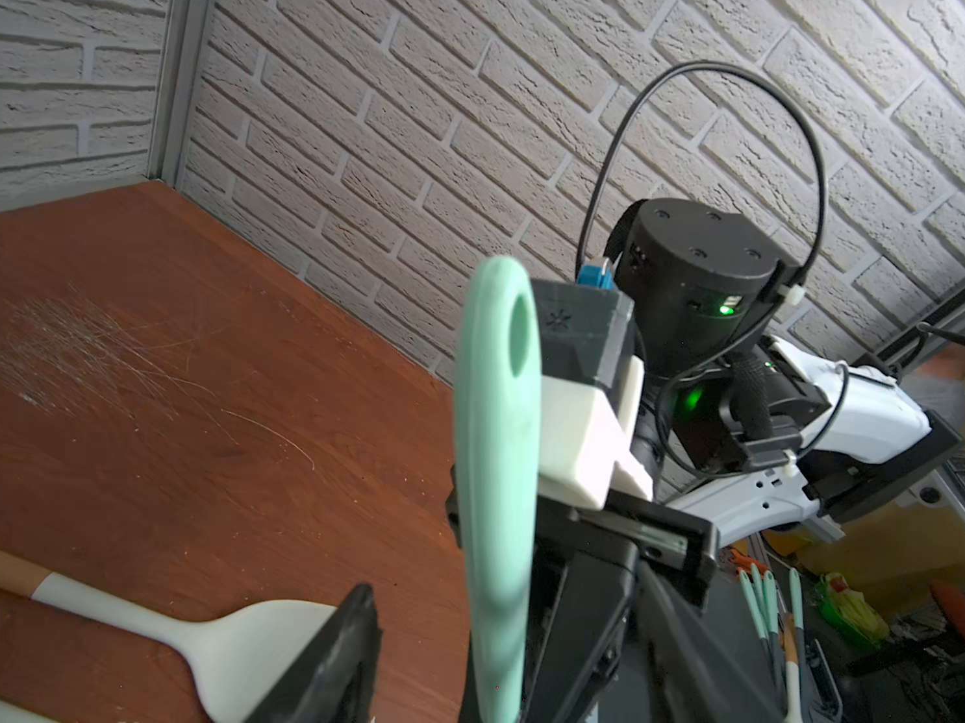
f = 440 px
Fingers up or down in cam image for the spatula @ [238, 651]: down
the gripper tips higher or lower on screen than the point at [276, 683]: higher
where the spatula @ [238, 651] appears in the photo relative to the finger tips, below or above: below
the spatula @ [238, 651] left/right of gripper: left
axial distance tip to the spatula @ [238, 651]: 6 inches
